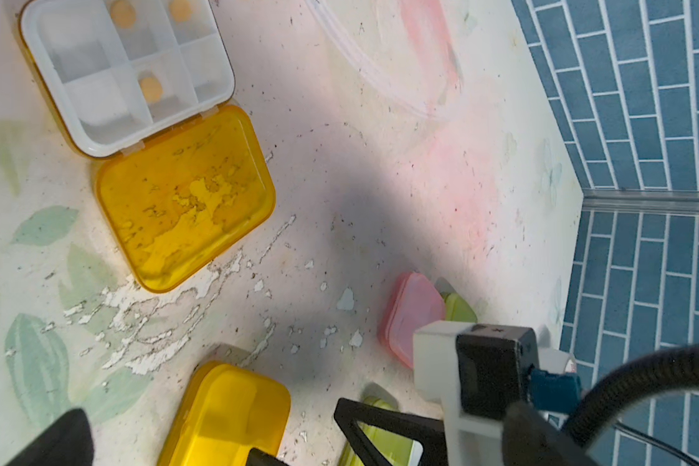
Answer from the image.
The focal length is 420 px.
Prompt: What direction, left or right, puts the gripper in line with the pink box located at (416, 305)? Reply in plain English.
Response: The lateral correction needed for the pink box is to the right.

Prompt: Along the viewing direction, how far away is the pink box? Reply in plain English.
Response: Along the camera's viewing axis, the pink box is 0.379 meters out.

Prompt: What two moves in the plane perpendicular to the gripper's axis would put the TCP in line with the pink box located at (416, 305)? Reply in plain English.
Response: The sideways and vertical offset from the gripper's axis to the pink box located at (416, 305) is 0.109 meters right and 0.182 meters down.

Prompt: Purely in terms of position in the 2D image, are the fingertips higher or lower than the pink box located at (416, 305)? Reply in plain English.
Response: The fingertips are lower in the 2D image.

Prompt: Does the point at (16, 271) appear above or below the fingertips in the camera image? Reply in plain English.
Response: The point at (16, 271) appears above the fingertips in the camera image.

